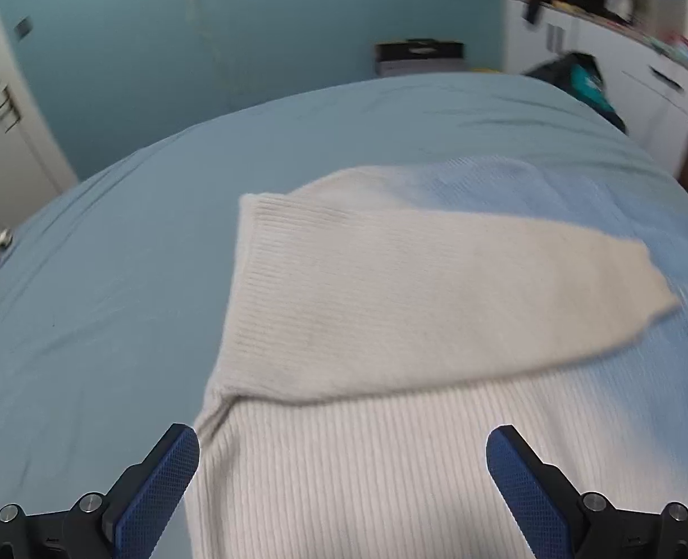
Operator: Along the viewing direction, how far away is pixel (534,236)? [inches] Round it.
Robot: 15 in
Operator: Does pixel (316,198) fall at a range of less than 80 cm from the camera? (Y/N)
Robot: Y
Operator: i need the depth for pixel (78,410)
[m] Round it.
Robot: 0.31 m
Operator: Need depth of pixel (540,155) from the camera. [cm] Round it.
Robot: 52 cm
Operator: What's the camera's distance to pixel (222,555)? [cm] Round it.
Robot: 20 cm
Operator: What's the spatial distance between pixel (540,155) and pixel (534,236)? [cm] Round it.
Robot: 26 cm
